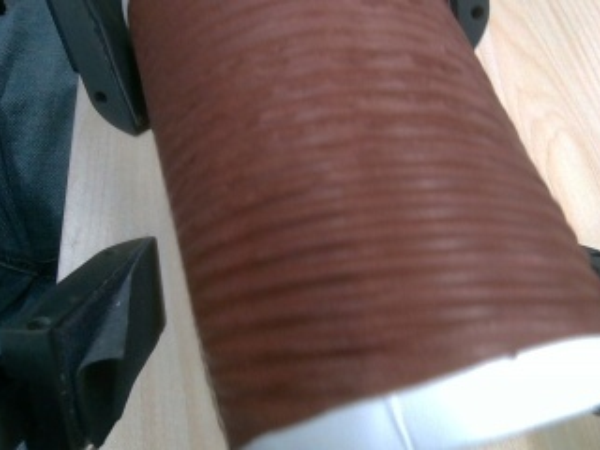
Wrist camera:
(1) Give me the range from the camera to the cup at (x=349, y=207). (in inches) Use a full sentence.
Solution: From the lens, the cup at (x=349, y=207) is about 2.3 inches away.
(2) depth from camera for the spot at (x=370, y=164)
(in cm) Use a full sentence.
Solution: Relative to the camera, the spot at (x=370, y=164) sits at a depth of 6.0 centimetres.
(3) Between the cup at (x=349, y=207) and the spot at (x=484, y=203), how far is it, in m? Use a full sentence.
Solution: The actual distance between the spot at (x=484, y=203) and the cup at (x=349, y=207) is close to 0.021 metres.
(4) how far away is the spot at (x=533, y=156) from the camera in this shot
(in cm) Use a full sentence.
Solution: The distance between the lens and the spot at (x=533, y=156) is 22.0 centimetres.
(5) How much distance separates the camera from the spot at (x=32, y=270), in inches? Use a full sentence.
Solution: The estimated depth of the spot at (x=32, y=270) from the camera is 10.3 inches.
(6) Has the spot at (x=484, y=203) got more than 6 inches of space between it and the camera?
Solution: No
